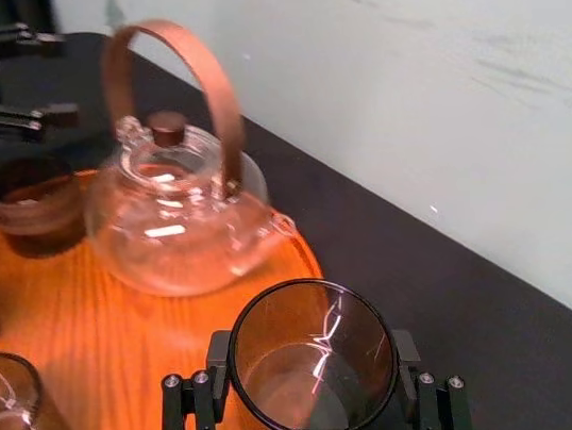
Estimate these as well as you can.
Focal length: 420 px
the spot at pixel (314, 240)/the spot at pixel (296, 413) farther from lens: The spot at pixel (314, 240)
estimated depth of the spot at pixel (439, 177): 39.4 centimetres
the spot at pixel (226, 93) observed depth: 24.3 centimetres
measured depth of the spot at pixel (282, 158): 49.9 centimetres
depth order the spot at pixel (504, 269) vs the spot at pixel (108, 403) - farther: The spot at pixel (504, 269)
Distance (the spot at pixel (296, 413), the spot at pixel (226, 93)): 17.4 centimetres
